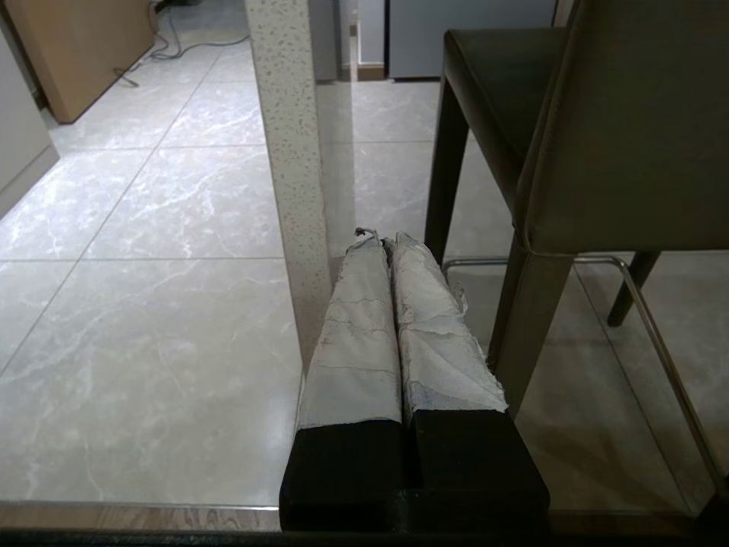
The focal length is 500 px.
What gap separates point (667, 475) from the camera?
0.769m

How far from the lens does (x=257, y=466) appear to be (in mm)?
778

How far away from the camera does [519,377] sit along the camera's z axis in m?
0.462

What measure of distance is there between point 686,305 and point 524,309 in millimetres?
835

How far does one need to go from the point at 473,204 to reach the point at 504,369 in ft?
3.080

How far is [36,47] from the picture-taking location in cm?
160.8

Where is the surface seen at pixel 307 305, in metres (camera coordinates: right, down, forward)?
(-0.055, 0.030, 0.464)

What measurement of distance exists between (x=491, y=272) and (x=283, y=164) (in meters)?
0.841

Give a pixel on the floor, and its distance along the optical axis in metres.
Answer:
(143, 250), 1.203 metres

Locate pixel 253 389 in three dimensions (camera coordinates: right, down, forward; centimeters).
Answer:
(-20.5, 21.2, 89.0)

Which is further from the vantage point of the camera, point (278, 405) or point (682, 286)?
point (682, 286)

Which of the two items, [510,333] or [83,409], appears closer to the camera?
[510,333]

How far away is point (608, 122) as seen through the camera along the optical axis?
0.295 meters

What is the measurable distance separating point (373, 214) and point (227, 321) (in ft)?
1.632

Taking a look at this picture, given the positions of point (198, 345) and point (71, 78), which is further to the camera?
point (71, 78)

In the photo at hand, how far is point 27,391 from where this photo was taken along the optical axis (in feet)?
2.898

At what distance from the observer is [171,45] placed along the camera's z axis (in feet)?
7.991

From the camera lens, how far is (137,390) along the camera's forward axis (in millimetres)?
885
